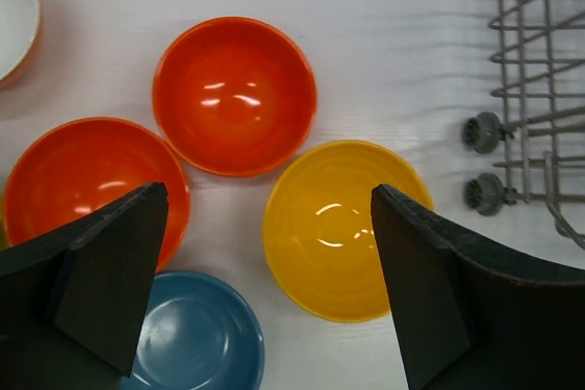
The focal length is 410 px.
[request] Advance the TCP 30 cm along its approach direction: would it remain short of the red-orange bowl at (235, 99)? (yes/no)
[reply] no
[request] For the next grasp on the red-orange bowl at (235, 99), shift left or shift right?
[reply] left
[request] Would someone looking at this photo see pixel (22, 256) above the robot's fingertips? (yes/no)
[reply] no
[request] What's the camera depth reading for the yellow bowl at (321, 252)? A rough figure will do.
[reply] 30 cm
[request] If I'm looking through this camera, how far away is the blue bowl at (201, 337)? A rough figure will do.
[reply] 30 cm
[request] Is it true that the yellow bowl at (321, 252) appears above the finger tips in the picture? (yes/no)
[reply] no
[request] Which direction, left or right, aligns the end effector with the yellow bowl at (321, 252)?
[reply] right
